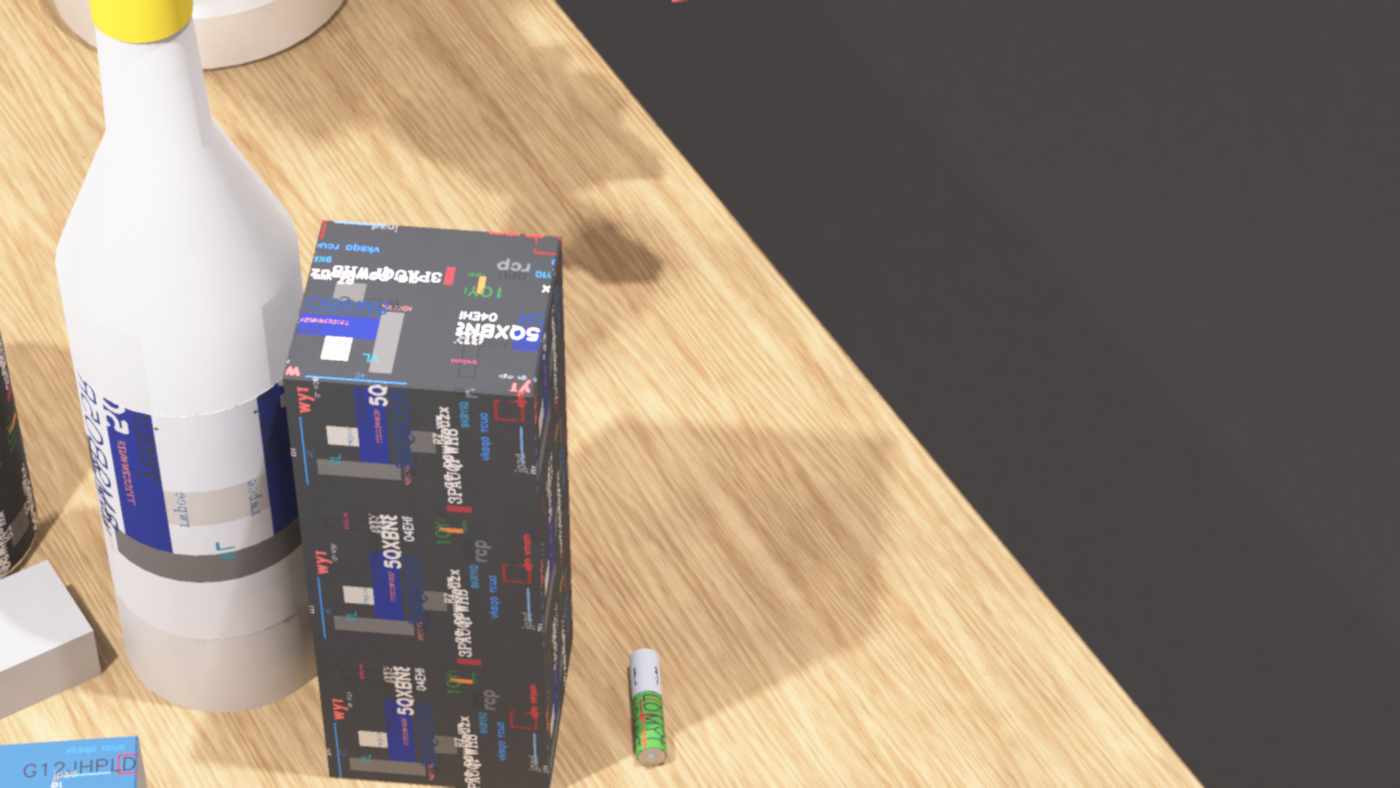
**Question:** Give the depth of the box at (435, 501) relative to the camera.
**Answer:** About 103.2 cm.

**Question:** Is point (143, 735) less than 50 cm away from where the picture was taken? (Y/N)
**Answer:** N.

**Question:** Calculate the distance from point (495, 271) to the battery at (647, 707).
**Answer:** About 19.4 cm.

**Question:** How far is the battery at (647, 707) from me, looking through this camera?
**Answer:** About 115.0 cm.

